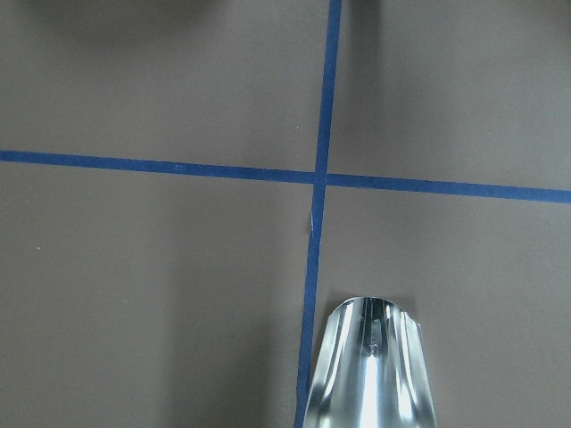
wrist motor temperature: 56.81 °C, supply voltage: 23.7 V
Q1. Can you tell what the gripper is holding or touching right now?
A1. Can't tell; no fingers are clearly visible.

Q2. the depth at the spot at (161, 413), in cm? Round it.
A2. 35cm or so.

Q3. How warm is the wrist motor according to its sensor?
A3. 56.81 °C

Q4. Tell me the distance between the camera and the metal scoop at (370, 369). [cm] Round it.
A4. That's 32cm.

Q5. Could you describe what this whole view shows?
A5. A plain grey surface is crossed by two blue lines that meet roughly at right angles. A shiny, curved metallic object extends in from the bottom edge, right of centre. Soft dark shadows fall across the top of the view.

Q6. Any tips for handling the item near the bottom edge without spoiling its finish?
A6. Hold it gently to avoid scratches.

